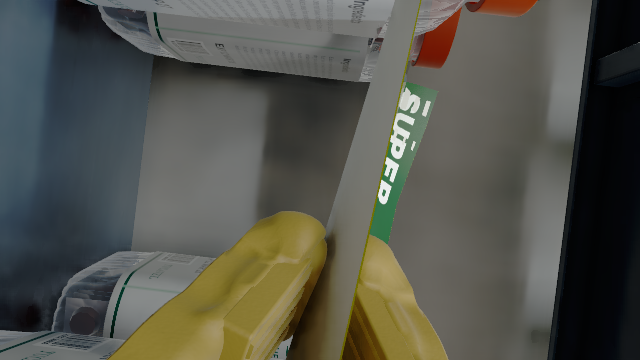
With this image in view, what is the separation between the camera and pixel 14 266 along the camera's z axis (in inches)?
13.01

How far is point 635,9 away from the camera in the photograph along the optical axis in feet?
1.658

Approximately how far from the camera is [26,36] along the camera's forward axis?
0.314 meters

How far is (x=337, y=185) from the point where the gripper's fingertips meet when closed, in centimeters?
46.5

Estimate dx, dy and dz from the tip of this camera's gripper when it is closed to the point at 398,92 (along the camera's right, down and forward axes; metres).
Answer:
(0.018, -0.039, -0.011)

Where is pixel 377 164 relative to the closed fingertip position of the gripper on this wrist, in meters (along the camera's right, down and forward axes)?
(0.013, -0.024, -0.016)

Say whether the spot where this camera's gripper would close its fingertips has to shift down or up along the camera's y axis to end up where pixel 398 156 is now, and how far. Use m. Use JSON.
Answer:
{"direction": "up", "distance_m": 0.029}

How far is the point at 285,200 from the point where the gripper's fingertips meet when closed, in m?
0.466

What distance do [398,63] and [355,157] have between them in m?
0.022

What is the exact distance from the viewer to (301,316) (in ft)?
0.413

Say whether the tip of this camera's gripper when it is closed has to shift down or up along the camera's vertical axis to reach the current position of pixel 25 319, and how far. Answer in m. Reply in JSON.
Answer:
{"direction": "down", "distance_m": 0.061}

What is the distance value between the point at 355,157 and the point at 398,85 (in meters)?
0.019

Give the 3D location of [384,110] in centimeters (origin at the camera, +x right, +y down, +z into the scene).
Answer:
(1.4, -1.5, 12.6)

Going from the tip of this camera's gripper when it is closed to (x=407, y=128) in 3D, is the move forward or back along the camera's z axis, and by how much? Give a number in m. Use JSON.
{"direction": "forward", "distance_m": 0.056}

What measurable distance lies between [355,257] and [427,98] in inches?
3.77

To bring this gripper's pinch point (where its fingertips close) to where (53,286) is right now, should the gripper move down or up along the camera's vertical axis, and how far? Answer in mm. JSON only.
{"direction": "down", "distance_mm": 47}

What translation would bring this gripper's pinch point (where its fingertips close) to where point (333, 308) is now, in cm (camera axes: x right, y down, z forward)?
(0.4, 0.2, -2.4)

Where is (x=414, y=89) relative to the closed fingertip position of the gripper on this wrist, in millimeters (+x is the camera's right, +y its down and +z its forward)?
(32, -51, 59)

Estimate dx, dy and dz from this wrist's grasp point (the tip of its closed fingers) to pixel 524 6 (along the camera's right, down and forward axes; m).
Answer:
(0.085, -0.092, 0.109)

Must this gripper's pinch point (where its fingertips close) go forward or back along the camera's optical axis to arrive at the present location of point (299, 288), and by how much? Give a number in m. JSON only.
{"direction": "back", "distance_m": 0.021}
